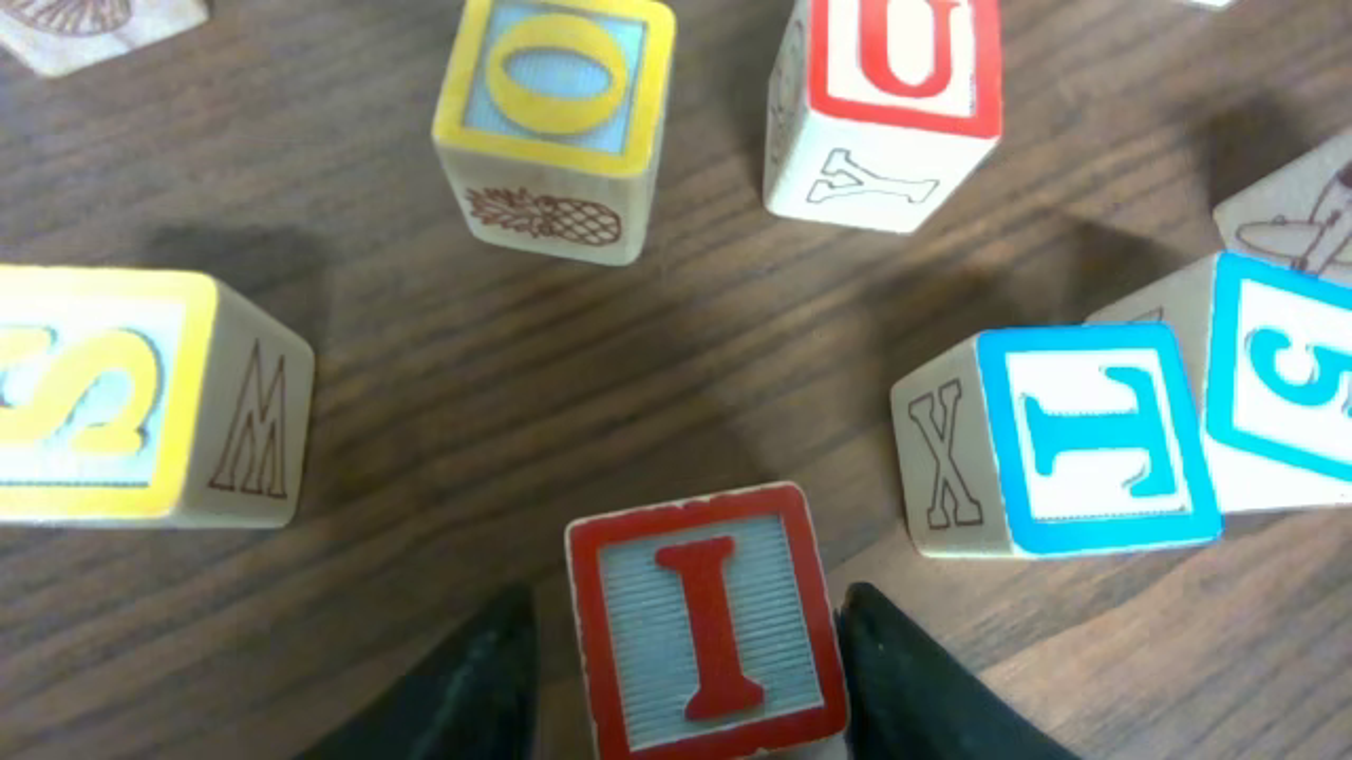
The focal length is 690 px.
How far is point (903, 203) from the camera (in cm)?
11.7
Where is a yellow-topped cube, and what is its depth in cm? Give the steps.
Location: (552, 108)
Opposite edges: (438, 107), (660, 136)
Span in pixels = √((660 − 438)² + (136 − 107)²) = 224 px
True span ≈ 3.0 cm
Distance from the camera = focal length × true span / span in pixels = 690 × 3.0 / 224 = 9.2 cm
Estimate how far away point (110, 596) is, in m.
0.099
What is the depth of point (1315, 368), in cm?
9.5
